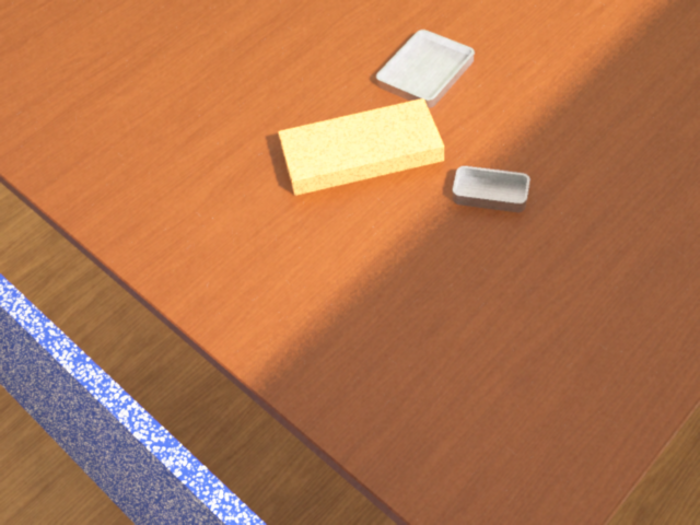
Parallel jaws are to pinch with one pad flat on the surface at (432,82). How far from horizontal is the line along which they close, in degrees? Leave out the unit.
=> 90
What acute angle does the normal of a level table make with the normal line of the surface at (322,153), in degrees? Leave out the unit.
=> 0
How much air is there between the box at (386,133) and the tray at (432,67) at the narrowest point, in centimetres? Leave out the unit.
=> 1.1
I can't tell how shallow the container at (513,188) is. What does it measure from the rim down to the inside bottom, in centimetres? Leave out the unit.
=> 1.5
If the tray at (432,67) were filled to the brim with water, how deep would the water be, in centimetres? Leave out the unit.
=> 1.2
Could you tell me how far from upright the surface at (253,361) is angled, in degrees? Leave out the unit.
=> 90
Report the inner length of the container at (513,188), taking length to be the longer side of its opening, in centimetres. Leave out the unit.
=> 8.4
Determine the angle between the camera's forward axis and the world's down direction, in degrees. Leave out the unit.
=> 36
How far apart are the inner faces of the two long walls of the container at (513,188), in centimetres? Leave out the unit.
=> 4.3
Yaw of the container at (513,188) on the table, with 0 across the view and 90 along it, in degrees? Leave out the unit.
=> 13
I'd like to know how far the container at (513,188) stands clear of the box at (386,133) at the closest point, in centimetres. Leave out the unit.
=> 3.3
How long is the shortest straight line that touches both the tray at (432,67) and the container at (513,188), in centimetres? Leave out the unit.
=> 12.9
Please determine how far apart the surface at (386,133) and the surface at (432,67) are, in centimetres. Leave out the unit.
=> 16.5
